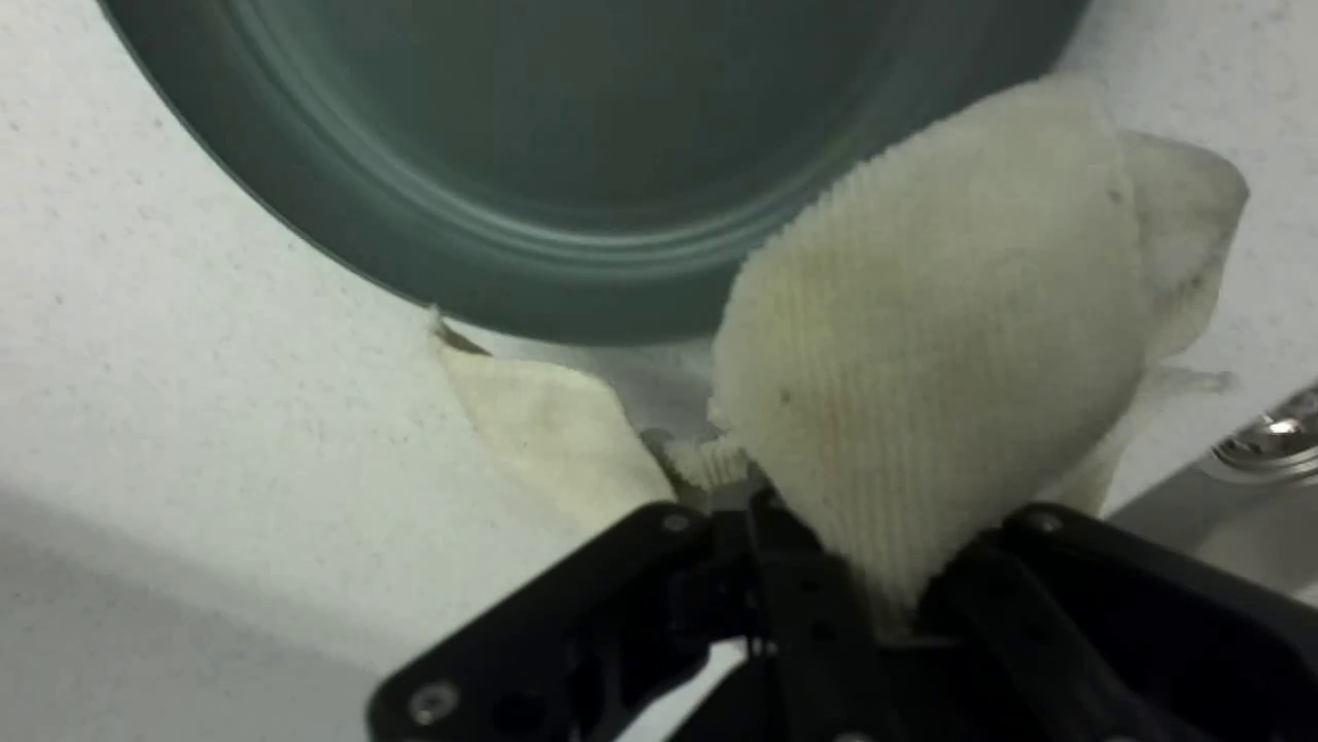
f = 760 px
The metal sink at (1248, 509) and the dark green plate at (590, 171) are 0.51 metres apart.
